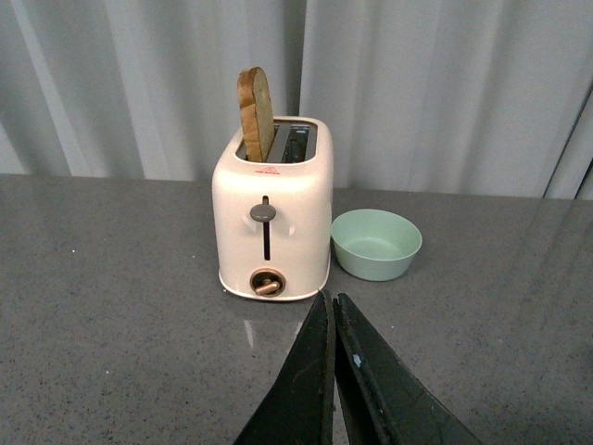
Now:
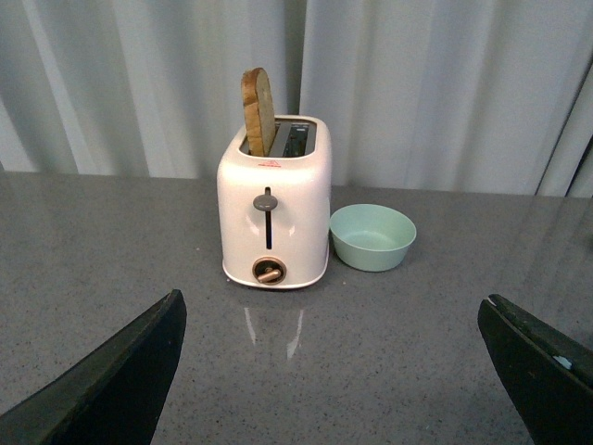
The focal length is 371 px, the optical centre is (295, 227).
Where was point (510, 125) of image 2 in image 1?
[519, 126]
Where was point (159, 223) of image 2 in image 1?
[154, 229]
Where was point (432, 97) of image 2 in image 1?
[437, 97]
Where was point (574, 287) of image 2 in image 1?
[588, 298]
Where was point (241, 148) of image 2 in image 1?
[237, 153]
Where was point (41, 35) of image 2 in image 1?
[28, 32]
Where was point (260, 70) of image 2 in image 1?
[258, 70]
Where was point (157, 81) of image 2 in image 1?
[150, 80]
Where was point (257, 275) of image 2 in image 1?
[254, 287]
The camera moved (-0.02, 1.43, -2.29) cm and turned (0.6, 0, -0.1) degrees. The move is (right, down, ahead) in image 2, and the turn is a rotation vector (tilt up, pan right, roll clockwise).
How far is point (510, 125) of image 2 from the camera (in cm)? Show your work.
Match in image 1: (519, 126)
Lens distortion: small
With the camera's turn undone = (519, 126) rotated by (-0.6, 0, 0.1) degrees = (519, 131)
Disparity in x = 519 − 510 = 9 px, too small to triangulate
Depth by eye ≈ 64.2 cm
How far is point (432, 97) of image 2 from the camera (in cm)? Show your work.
Match in image 1: (437, 97)
Lens distortion: small
With the camera's turn undone = (437, 97) rotated by (-0.6, 0, 0.1) degrees = (437, 102)
Disparity in x = 437 − 432 = 5 px, too small to triangulate
Depth by eye ≈ 62.7 cm
